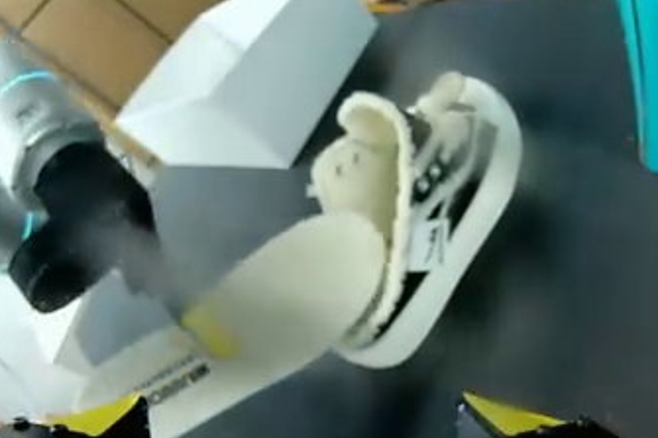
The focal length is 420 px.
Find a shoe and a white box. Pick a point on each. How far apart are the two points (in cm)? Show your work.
Shoe: at (429, 173), depth ~ 25.6 cm
White box: at (236, 97), depth ~ 44.0 cm
Difference across the image ~ 20.0 cm
Depth difference = 44.0 - 25.6 = 18.4 cm
Total distance = sqrt(difference across the image**2 + depth difference**2) = sqrt(20.0**2 + 18.4**2) = 27.2 cm
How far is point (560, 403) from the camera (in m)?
0.213
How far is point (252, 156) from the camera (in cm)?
52.9
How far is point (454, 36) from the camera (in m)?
0.448
